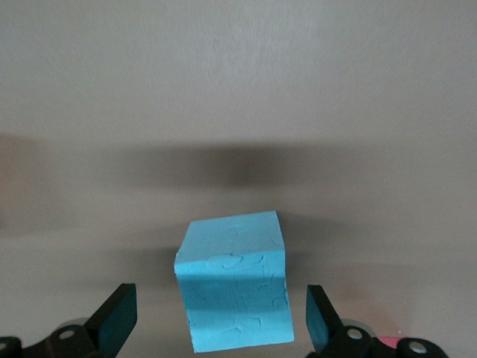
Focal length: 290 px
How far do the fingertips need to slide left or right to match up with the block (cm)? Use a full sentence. In the left-right direction, the block is displaced from the claw by 0.4 cm to the right.
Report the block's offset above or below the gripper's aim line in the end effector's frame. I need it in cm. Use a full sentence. In the gripper's own frame, the block's up/down displacement from the approach line is 2.0 cm up.
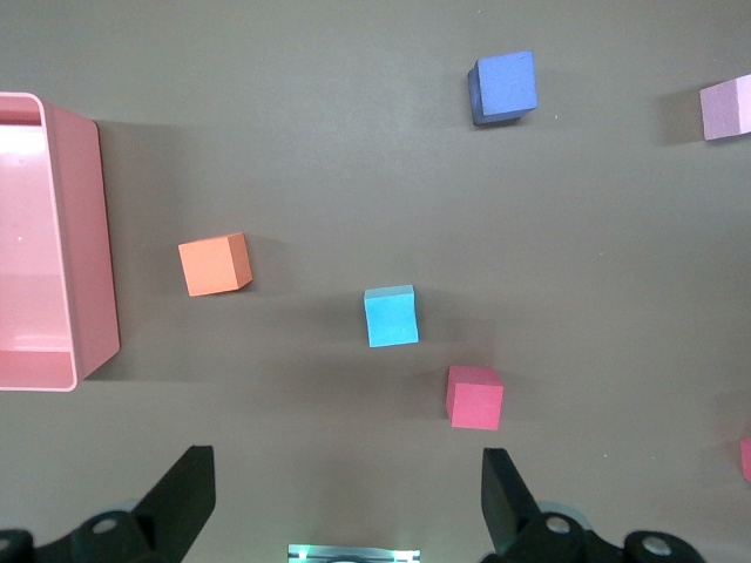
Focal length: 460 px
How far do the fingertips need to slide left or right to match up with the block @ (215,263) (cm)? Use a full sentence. In the left-right direction, the block @ (215,263) is displaced from the claw by 18.0 cm to the left.
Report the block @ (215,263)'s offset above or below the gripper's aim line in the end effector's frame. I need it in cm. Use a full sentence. In the gripper's own frame, the block @ (215,263)'s up/down displacement from the approach line is 5.7 cm up.
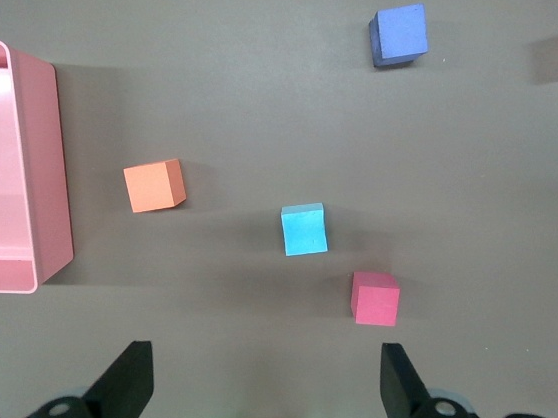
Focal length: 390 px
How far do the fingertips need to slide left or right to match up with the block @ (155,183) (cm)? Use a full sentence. In the left-right direction, the block @ (155,183) is displaced from the claw by 17.8 cm to the left.
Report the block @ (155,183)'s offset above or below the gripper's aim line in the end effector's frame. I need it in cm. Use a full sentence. In the gripper's own frame, the block @ (155,183)'s up/down displacement from the approach line is 6.0 cm up.
